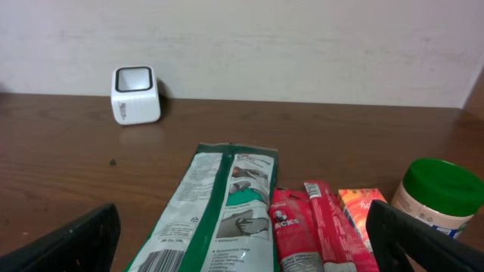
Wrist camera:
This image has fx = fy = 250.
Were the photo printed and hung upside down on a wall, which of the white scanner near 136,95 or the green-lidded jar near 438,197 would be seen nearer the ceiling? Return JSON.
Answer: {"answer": "the green-lidded jar"}
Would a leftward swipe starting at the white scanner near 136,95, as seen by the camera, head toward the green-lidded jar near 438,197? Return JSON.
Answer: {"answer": "no"}
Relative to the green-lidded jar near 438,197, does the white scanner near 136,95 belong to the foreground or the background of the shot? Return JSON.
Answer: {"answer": "the background"}
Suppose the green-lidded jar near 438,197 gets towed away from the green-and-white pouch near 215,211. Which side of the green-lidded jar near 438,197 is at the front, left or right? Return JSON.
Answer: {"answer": "right"}
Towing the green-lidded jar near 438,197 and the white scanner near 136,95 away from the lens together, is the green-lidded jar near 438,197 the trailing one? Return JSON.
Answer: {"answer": "yes"}
